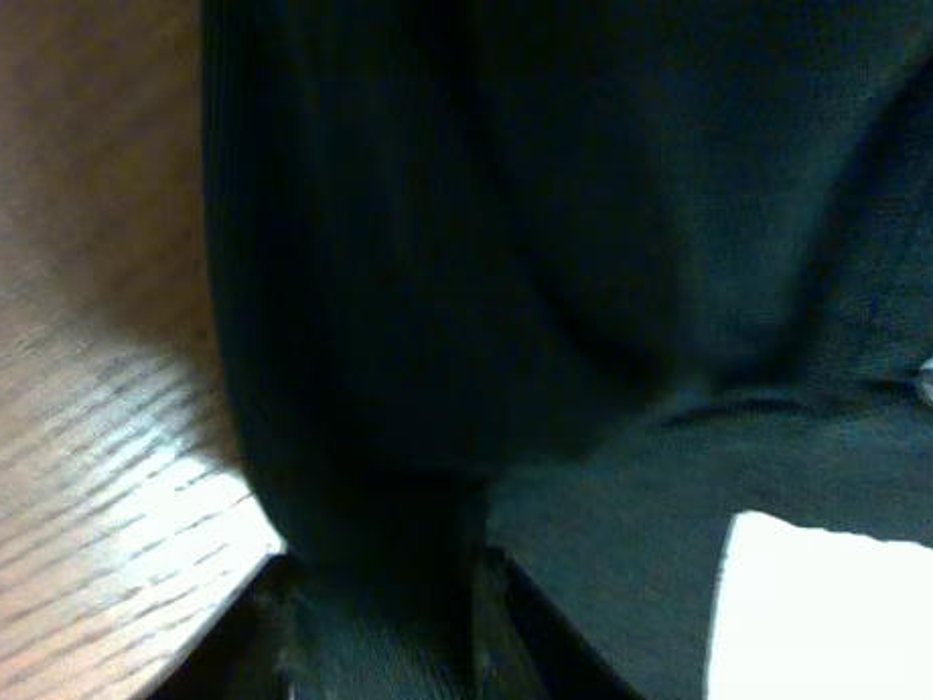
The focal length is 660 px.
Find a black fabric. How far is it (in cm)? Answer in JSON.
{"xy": [613, 232], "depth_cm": 8.6}
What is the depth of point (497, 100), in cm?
8.1
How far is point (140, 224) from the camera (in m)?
0.086
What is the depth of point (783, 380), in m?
0.094
